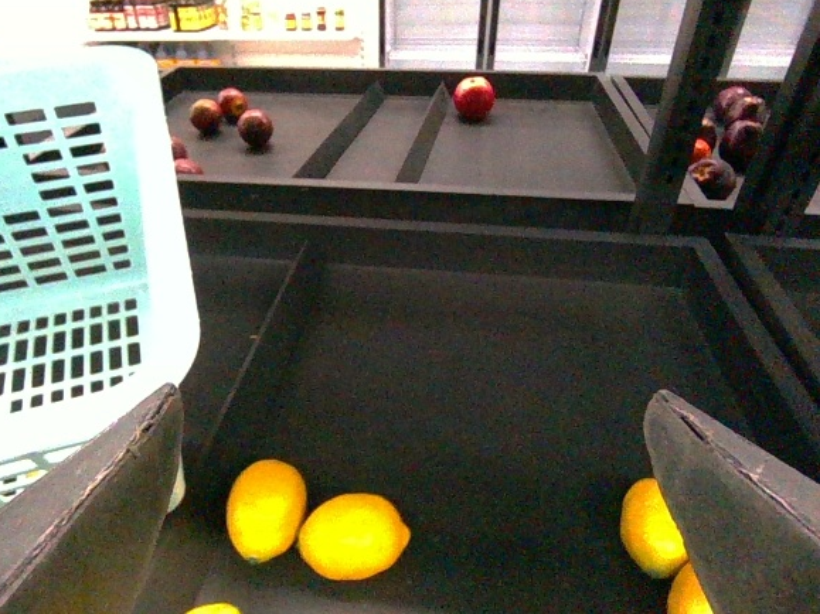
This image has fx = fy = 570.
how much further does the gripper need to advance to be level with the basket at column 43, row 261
About 30.3 cm, forward only.
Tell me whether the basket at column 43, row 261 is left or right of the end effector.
Easy: left.
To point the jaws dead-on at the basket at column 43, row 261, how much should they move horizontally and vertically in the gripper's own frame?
Shift 25.8 cm to the left and 13.2 cm down.
